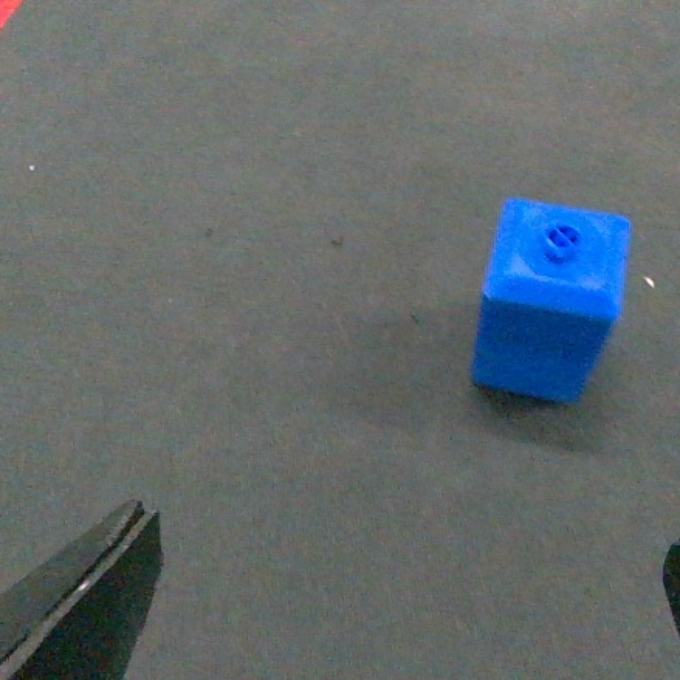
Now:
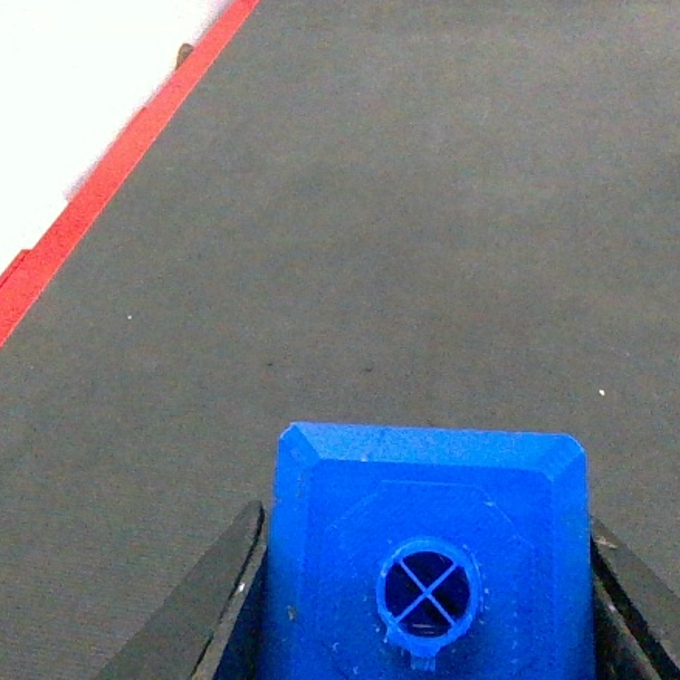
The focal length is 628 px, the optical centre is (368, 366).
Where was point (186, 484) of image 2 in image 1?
[91, 394]
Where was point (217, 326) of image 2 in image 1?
[144, 180]
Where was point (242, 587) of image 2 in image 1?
on the gripper
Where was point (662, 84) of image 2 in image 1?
out of view
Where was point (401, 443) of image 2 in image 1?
moved
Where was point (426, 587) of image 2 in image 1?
moved
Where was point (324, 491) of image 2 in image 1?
moved
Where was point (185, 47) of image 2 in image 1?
out of view
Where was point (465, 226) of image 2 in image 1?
[479, 47]
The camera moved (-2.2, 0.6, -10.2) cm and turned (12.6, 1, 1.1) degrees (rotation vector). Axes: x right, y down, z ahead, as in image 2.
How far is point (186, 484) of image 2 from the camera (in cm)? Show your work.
Same point in image 1: (91, 394)
Lens distortion: small
Without the rotation = (91, 394) rotated by (-12.6, -1, -1.1) degrees = (69, 543)
Shift in x = 69 − 186 = -117 px
Pixels from centre = 69 − 368 = -299 px
Depth = (focal length × move right − pixels from centre × move ahead) ÷ shift = (628 × (-2.2) − (-299) × (-10.2)) ÷ (-117) = (-1381.6 − 3049.8) ÷ (-117) = -4431.4 ÷ (-117) = 37.9 cm
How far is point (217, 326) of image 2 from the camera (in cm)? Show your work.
Same point in image 1: (144, 180)
Lens distortion: small
Without the rotation = (144, 180) rotated by (-12.6, -1, -1.1) degrees = (138, 327)
Shift in x = 138 − 217 = -79 px
Pixels from centre = 138 − 368 = -230 px
Depth = (focal length × move right − pixels from centre × move ahead) ÷ shift = (628 × (-2.2) − (-230) × (-10.2)) ÷ (-79) = (-1381.6 − 2346) ÷ (-79) = -3727.6 ÷ (-79) = 47.2 cm
